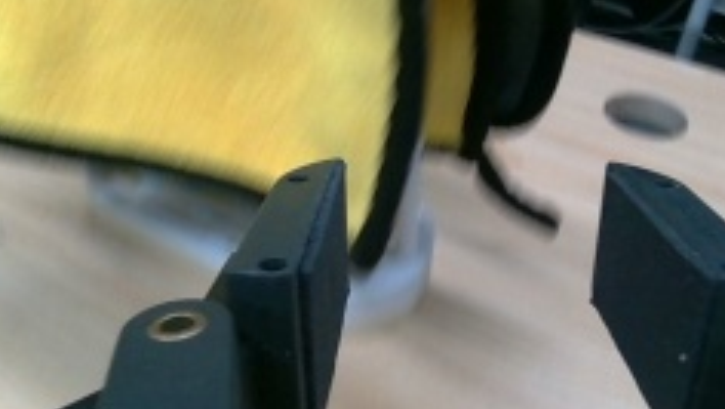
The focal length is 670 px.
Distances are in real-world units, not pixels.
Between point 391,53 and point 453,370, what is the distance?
0.419 ft

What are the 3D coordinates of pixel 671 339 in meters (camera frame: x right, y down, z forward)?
(0.035, 0.015, 0.073)

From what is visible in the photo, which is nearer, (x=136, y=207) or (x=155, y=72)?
(x=155, y=72)

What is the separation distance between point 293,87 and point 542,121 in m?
0.220

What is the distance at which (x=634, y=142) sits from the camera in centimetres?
36.1

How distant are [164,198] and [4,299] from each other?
0.071m

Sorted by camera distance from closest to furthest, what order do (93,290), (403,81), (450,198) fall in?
(403,81) < (93,290) < (450,198)

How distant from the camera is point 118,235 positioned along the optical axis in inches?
11.77

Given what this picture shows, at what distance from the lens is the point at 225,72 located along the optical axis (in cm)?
20.1

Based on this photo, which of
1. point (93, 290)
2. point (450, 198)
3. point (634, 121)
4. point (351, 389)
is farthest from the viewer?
point (634, 121)

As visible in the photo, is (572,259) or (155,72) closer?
(155,72)

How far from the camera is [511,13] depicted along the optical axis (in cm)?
18.8

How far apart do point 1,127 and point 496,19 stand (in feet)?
0.512

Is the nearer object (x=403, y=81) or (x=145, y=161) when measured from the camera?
(x=403, y=81)

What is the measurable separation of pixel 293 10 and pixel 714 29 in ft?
6.298

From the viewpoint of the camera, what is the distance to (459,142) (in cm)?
21.5

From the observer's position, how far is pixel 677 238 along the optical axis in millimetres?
73

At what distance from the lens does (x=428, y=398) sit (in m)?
0.237

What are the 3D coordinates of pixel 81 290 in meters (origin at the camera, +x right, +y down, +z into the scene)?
(-0.111, 0.034, 0.276)

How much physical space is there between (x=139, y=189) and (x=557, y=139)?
0.706 feet

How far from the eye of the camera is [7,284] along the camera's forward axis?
27.8 centimetres

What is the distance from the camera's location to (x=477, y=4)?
190 mm

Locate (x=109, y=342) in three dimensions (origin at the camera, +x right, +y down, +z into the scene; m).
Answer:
(-0.093, 0.051, 0.255)
